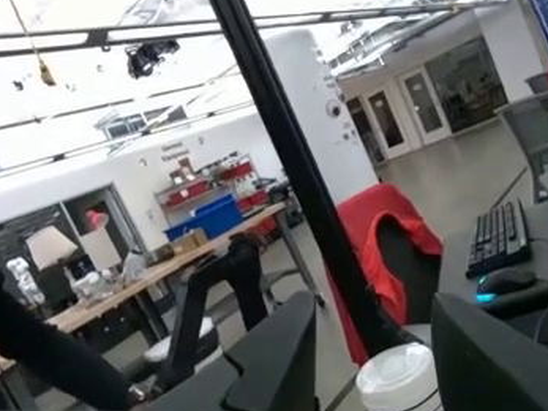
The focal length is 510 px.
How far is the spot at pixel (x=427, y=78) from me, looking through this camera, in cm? 523
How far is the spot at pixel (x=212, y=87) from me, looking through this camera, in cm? 536
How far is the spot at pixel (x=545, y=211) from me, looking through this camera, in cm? 131
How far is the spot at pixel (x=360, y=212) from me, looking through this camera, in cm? 160
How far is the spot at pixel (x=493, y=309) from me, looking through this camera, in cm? 97
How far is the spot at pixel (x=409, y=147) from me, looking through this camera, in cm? 533
